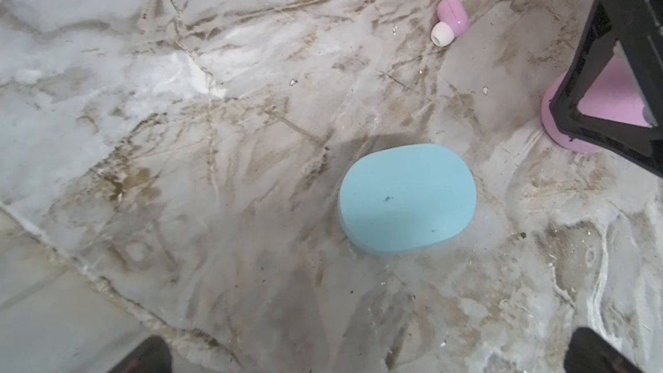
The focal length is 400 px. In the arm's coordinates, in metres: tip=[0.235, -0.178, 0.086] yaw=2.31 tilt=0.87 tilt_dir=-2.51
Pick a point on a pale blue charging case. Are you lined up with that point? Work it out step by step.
Pale blue charging case: at (407, 193)
Going straight down, the gripper lands at: (338, 341)
Offset right in the image ≈ 0.025 m
Offset up in the image ≈ 0.053 m
Image right, in the arm's axes = (cos(yaw), sin(yaw)) = (cos(2.31), sin(2.31)) = (-0.674, 0.739)
Image up, in the arm's axes = (-sin(yaw), cos(yaw)) = (-0.739, -0.674)
Move = offset right × image right + offset up × image up = 0.025 × (-0.674, 0.739) + 0.053 × (-0.739, -0.674) = (-0.056, -0.017) m
New position = tip + move = (0.235, -0.178) + (-0.056, -0.017) = (0.179, -0.195) m
Length of the move = √((-0.056)² + (-0.017)²) = 0.059 m
Lined up (within 0.02 m)? 0.059 ≥ 0.02, so no
